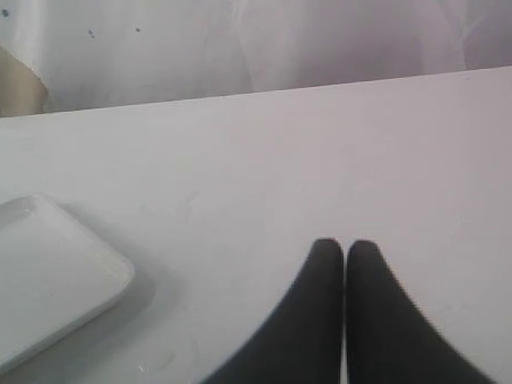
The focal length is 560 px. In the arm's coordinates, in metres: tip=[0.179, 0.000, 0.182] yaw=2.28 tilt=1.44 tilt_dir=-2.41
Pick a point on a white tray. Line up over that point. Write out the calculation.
White tray: at (33, 275)
Going straight down, the gripper lands: below the image
Error right in the image ~ -0.279 m
Error up in the image ~ 0.269 m
Image right, in the arm's axes = (cos(yaw), sin(yaw)) = (cos(2.28), sin(2.28)) = (-0.651, 0.759)
Image up, in the arm's axes = (-sin(yaw), cos(yaw)) = (-0.759, -0.651)
Move = error right * image right + error up * image up = -0.279 * (-0.651, 0.759) + 0.269 * (-0.759, -0.651) = (-0.023, -0.387) m
Goal = tip + move = (0.179, 0.000) + (-0.023, -0.387) = (0.156, -0.387) m
Length of the move = sqrt((-0.023)**2 + (-0.387)**2) = 0.388 m
Lined up to begin with (within 0.02 m)? 0.388 >= 0.02, so no
